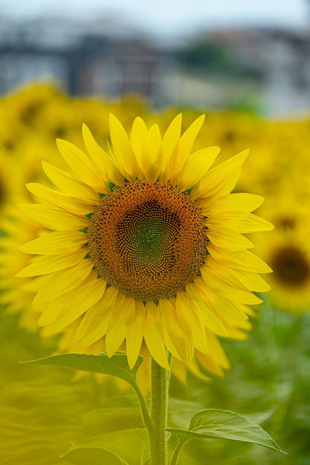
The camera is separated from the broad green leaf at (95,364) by 53.0 cm.
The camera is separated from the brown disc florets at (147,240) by 56.1 cm.
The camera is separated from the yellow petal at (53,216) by 54.3 cm.
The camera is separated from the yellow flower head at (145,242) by 56.1 cm.
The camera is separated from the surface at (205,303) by 53.3 cm.
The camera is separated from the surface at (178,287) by 54.6 cm.
